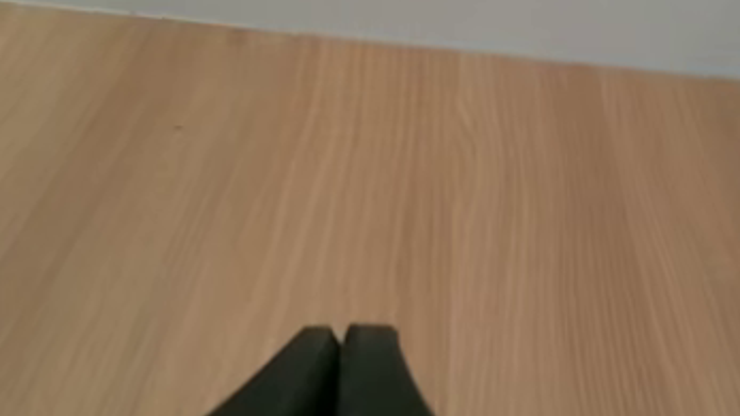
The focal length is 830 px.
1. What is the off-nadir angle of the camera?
48°.
